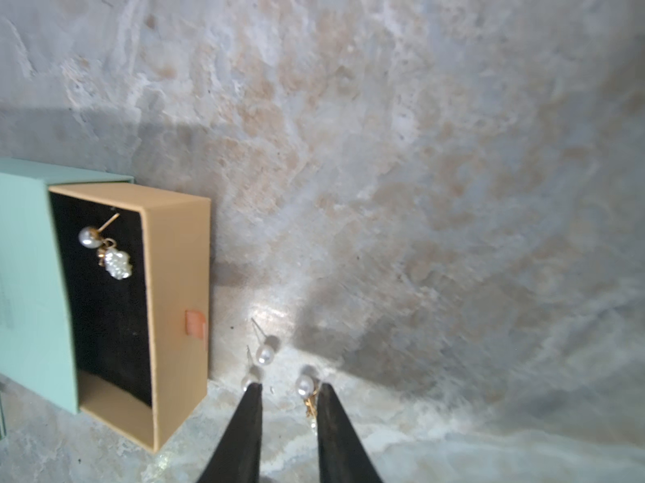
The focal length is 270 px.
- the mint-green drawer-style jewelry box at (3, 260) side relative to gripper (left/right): left
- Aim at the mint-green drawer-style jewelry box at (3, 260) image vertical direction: up
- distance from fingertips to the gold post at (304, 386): 0.7 inches
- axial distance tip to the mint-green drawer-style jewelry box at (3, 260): 1.3 inches
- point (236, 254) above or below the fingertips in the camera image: above
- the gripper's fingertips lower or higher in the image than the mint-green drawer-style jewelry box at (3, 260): lower
